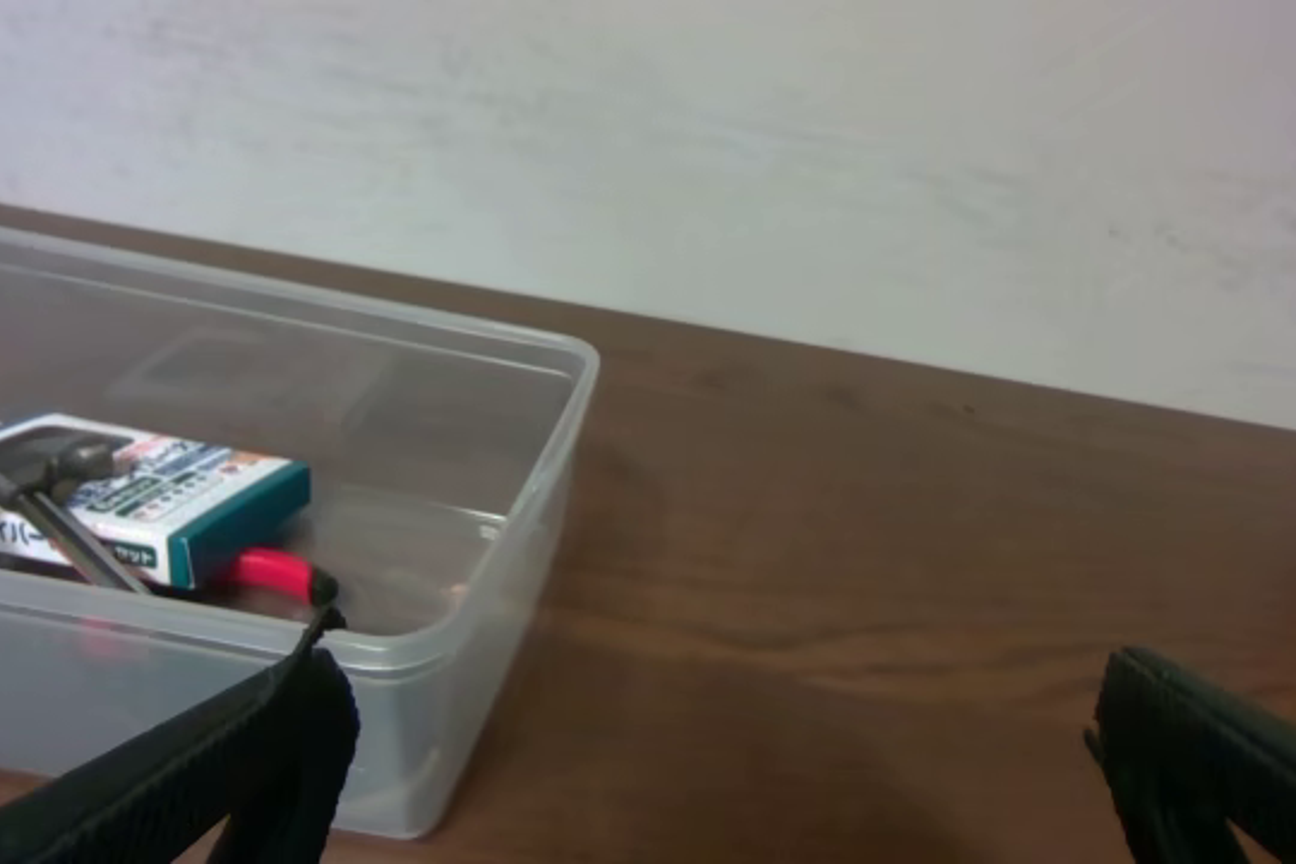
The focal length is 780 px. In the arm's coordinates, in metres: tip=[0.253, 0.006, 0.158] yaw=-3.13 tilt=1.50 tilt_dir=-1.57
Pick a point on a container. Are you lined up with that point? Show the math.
Container: at (423, 399)
Going straight down, the gripper lands: below the image
Gap right in the image: about -0.121 m
Gap up in the image: about 0.247 m
Image right, in the arm's axes = (cos(yaw), sin(yaw)) = (cos(-3.13), sin(-3.13)) = (-1.000, -0.012)
Image up, in the arm's axes = (-sin(yaw), cos(yaw)) = (0.012, -1.000)
Move = gap right * image right + gap up * image up = -0.121 * (-1.000, -0.012) + 0.247 * (0.012, -1.000) = (0.124, -0.246) m
Target = tip + move = (0.253, 0.006) + (0.124, -0.246) = (0.377, -0.240) m
Distance to move = sqrt(0.124^2 + (-0.246)^2) = 0.275 m
Lined up (within 0.02 m)? 0.275 >= 0.02, so no
